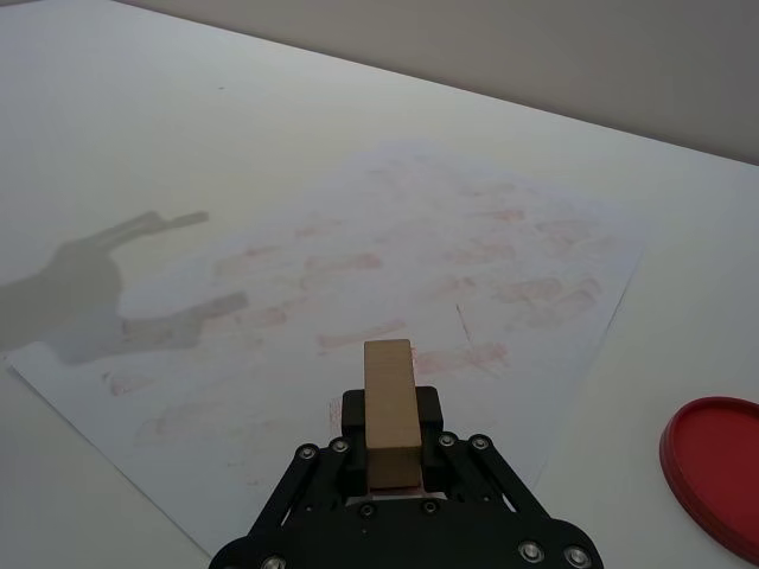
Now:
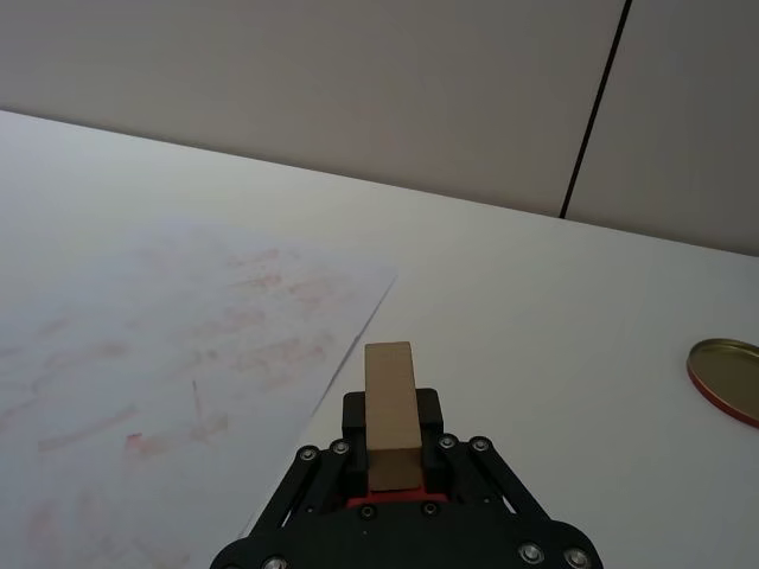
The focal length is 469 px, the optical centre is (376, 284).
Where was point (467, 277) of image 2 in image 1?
[743, 242]
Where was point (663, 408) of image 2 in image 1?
out of view
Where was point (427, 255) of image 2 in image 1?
[686, 211]
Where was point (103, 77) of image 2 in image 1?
out of view
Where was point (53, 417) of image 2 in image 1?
[325, 317]
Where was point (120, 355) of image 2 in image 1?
[376, 267]
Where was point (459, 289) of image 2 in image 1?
[736, 253]
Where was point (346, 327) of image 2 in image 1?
[610, 275]
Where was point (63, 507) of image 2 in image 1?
hidden
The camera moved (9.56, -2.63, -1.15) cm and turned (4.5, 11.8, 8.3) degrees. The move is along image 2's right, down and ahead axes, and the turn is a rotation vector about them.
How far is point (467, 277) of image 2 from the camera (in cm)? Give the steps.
Same point in image 1: (743, 242)
Lens distortion: small
Without the rotation = (743, 242) rotated by (-4.5, -11.8, -8.3) degrees = (600, 242)
Disparity in x = 600 - 467 = 133 px
Pixels from centre = 600 - 376 = 224 px
Depth = (focal length · move right - pixels from centre · move ahead) / disparity = (469 · 9.56 - 224 · (-1.15)) / 133 = (4483.64 - (-257.6)) / 133 = 4741.24 / 133 = 35.6 cm
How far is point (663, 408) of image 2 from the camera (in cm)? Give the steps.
Same point in image 1: out of view, so can't triangulate
Estimated depth ≈ 26.1 cm
